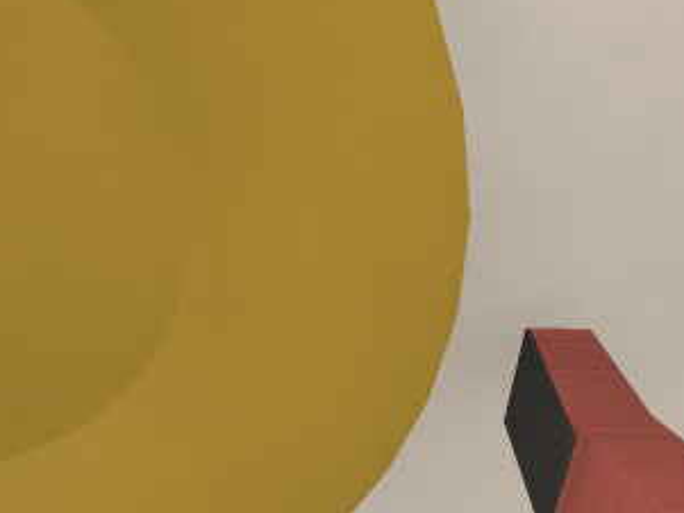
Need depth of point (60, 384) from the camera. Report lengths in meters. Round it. 0.12 m, roughly.
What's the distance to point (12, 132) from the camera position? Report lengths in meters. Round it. 0.11 m.
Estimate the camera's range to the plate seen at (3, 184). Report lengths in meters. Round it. I'd estimate 0.11 m.
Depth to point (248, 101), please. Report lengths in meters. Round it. I'd estimate 0.10 m.
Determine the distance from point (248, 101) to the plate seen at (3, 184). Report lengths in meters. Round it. Straight line: 0.03 m.
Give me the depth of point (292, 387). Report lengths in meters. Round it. That's 0.12 m.
